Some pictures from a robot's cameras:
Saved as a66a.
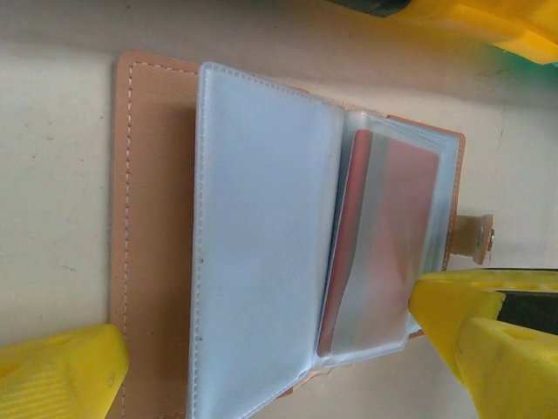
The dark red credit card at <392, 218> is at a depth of 13 cm.
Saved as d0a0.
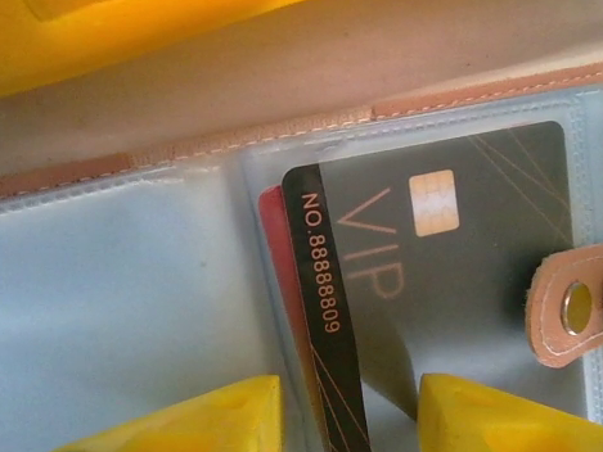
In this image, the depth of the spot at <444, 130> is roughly 9 cm.
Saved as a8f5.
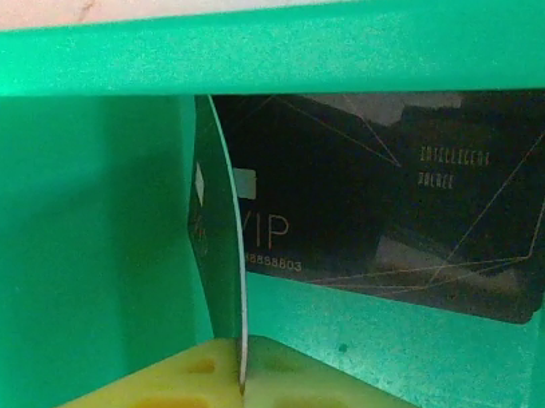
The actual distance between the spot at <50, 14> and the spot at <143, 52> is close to 12 cm.
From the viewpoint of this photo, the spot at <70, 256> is 11 cm away.
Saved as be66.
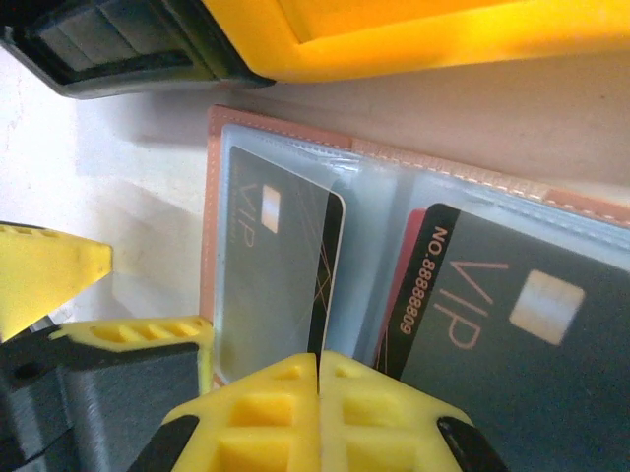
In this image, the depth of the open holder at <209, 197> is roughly 14 cm.
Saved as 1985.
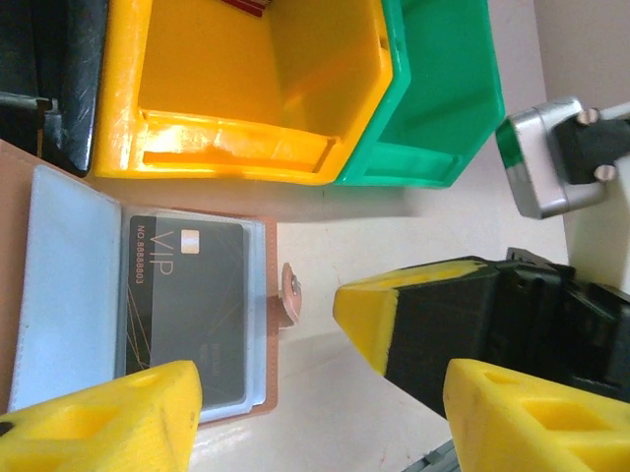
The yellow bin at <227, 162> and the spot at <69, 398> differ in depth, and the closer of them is the spot at <69, 398>.
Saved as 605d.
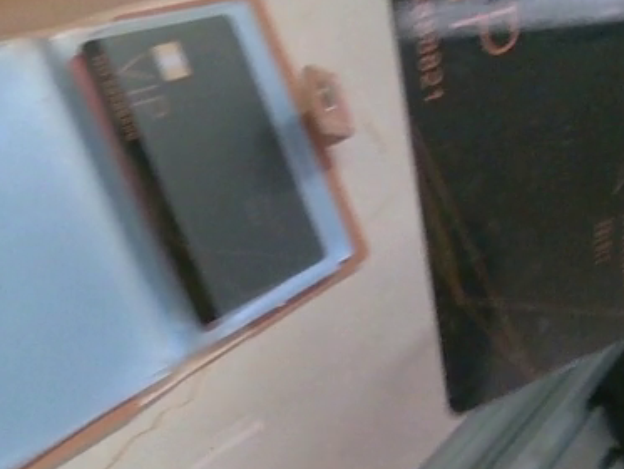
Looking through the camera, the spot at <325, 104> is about 20 cm away.
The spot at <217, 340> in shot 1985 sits 18 cm from the camera.
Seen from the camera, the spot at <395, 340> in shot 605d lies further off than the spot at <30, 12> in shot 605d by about 7 cm.
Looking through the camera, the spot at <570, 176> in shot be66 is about 7 cm away.
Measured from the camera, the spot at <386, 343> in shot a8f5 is 15 cm away.
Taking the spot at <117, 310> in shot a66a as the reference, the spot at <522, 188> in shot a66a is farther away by 14 cm.
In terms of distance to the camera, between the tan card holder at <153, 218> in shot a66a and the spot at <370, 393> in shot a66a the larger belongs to the spot at <370, 393> in shot a66a.
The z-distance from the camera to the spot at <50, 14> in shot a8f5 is 17 cm.
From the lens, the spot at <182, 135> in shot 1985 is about 15 cm away.
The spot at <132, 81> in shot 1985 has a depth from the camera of 12 cm.
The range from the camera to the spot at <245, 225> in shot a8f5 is 15 cm.
